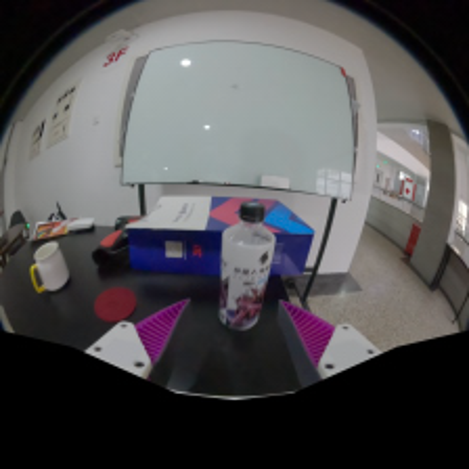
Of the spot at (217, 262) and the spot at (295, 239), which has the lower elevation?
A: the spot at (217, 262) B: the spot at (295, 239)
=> A
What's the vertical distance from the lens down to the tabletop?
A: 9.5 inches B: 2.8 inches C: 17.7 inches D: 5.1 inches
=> A
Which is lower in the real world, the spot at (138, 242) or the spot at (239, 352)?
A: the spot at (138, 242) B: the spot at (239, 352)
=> B
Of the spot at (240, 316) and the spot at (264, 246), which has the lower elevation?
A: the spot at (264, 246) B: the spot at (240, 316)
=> B
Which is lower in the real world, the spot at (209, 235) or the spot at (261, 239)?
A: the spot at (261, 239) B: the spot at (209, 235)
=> B
